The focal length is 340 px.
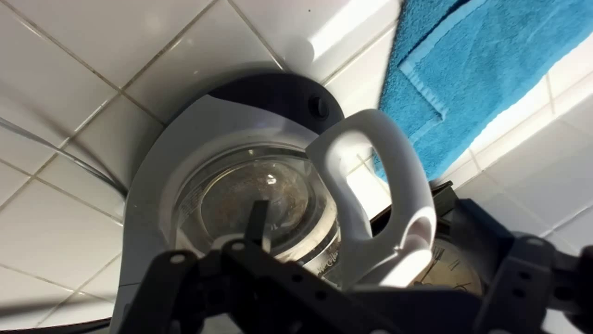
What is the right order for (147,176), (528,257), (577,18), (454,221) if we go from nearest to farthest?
(528,257)
(454,221)
(147,176)
(577,18)

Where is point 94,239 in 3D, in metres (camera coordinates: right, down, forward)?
(-0.206, 0.070, 0.342)

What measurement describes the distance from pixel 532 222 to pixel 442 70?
208 mm

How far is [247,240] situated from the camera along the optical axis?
0.395 ft

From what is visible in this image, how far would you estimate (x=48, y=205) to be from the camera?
0.307 m

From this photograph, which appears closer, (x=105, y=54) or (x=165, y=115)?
(x=105, y=54)

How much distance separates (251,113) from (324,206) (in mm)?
124

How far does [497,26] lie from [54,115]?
15.51 inches

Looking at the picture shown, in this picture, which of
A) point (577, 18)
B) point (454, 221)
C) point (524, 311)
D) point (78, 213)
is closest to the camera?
point (524, 311)

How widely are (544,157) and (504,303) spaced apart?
0.423 m

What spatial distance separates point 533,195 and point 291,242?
0.292 m

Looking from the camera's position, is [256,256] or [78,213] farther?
[78,213]

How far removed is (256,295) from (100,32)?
23.5 cm

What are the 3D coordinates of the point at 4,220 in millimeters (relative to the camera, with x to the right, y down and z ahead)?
(-263, 45, 304)

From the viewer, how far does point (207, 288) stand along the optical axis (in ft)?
0.367

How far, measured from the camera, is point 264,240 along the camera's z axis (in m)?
0.133

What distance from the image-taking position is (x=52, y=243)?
0.331 m

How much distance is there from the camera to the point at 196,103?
271mm

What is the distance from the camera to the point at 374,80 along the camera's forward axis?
1.065 feet

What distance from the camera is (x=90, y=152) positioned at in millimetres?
290

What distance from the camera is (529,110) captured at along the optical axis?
0.412 metres

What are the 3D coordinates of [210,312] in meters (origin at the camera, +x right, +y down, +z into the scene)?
(-0.031, 0.049, 0.117)

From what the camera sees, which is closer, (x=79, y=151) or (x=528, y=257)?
(x=528, y=257)
